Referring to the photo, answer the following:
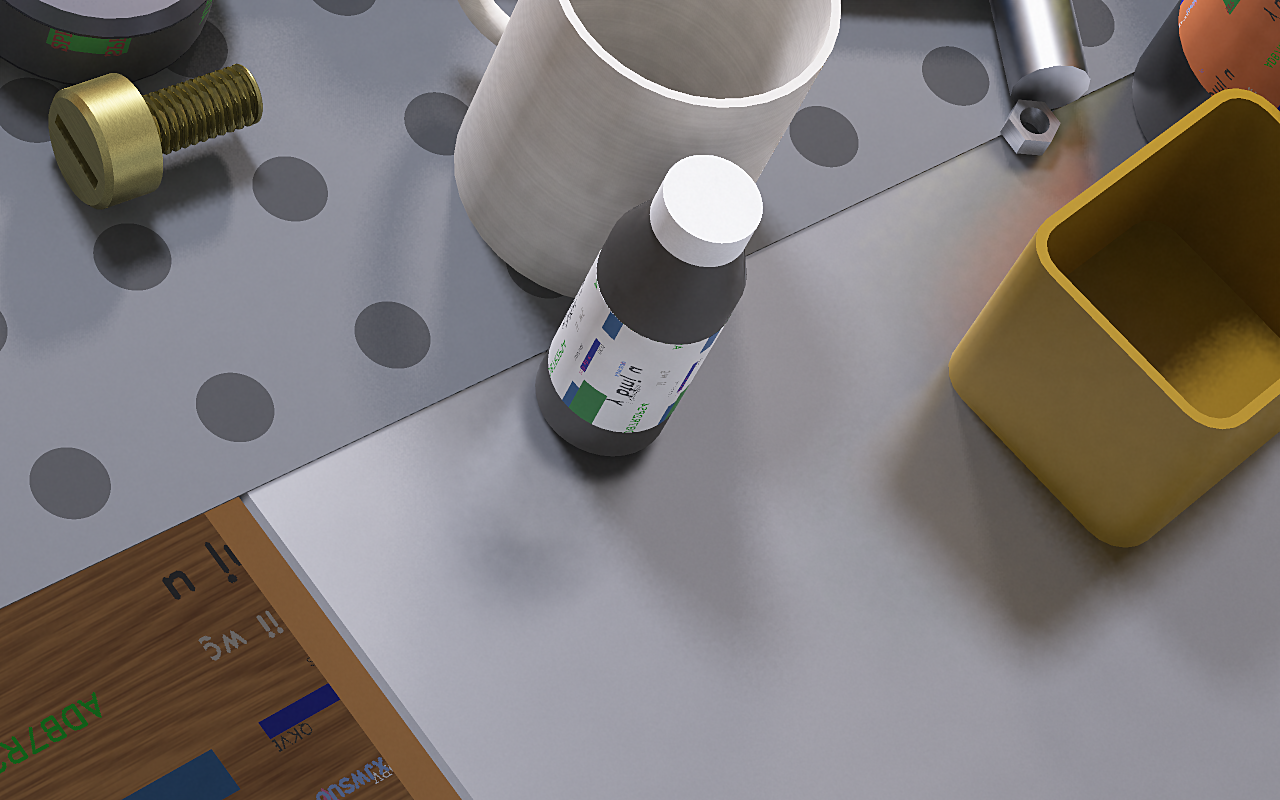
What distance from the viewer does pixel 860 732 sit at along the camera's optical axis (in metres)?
1.25

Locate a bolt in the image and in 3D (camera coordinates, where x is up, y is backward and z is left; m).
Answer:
(138,130), at (0.080, -1.242, 0.149)

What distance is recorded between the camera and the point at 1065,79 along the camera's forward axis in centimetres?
138.1

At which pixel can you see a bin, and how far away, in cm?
(1172, 299), 136.9 cm

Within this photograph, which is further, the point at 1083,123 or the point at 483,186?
the point at 1083,123

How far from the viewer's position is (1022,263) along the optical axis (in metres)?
1.28

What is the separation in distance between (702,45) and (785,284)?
0.264ft

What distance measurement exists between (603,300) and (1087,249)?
0.20 m

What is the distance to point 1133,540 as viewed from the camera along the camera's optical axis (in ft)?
4.31

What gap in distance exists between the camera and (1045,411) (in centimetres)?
130.0

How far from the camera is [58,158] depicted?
126.5 cm

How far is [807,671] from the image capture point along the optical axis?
1.26 meters

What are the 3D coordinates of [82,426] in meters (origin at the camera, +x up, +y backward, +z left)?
(-0.008, -1.227, 0.164)

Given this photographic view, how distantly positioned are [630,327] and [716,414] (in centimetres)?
8.6

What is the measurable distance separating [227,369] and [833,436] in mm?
193

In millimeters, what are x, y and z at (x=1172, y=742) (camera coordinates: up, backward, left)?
(-106, -1284, -164)

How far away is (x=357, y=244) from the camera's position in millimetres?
1288

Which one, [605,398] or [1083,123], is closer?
[605,398]
